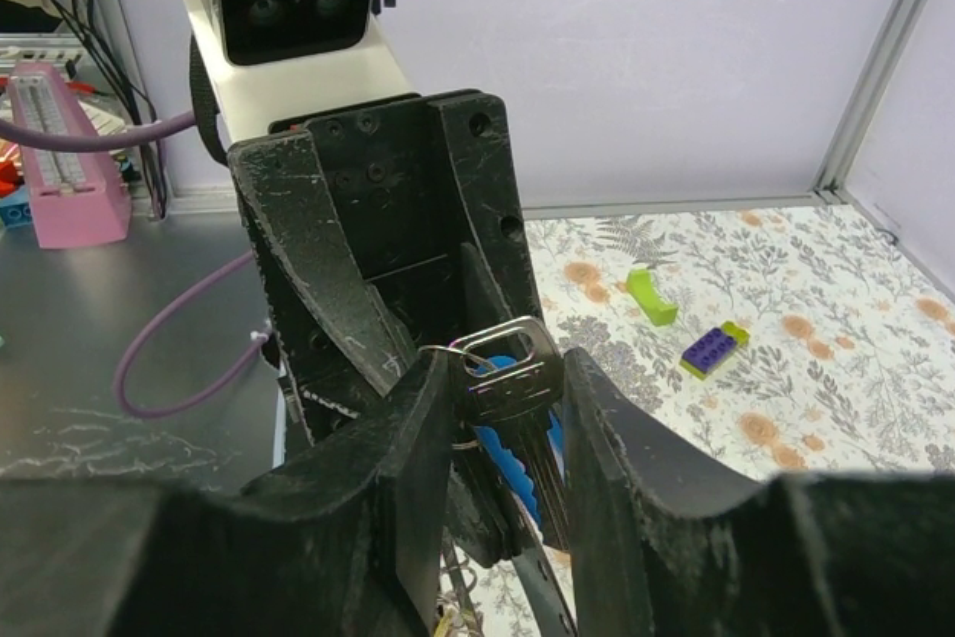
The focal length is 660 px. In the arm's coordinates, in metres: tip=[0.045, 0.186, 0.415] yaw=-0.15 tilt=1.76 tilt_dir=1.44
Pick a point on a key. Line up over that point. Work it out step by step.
Key: pixel (511, 399)
Spot straight below the gripper: (505, 380)
Error right in the image ≈ 0.001 m
Error up in the image ≈ -0.002 m
Image right, in the arm's axes = (cos(yaw), sin(yaw)) = (cos(-0.15), sin(-0.15)) = (0.989, -0.149)
Image up, in the arm's axes = (-sin(yaw), cos(yaw)) = (0.149, 0.989)
Move = error right × image right + error up × image up = 0.001 × (0.989, -0.149) + (-0.002) × (0.149, 0.989) = (0.001, -0.002) m
New position = tip + move = (0.045, 0.186) + (0.001, -0.002) = (0.046, 0.184) m
Distance to move = √(0.001² + (-0.002)²) = 0.002 m
Lined up already (within 0.02 m)? 0.002 < 0.02, so yes
